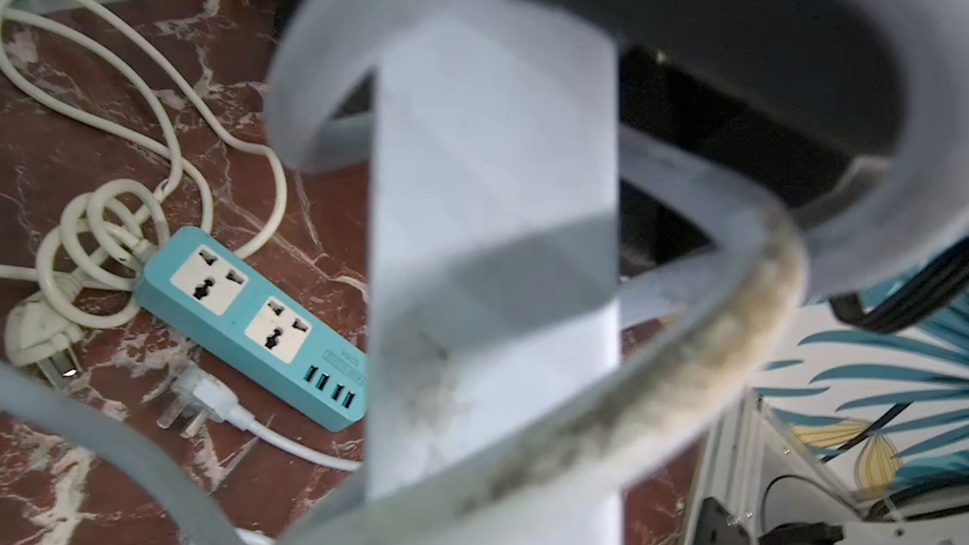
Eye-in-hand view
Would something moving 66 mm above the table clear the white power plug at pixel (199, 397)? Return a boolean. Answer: true
